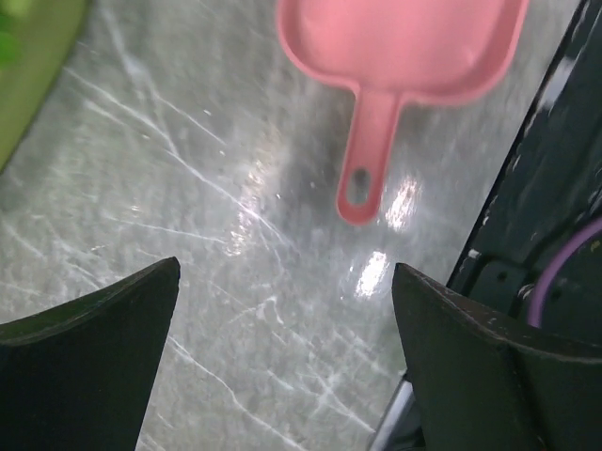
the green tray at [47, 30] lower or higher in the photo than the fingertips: higher
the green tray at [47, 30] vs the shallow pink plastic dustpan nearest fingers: the shallow pink plastic dustpan
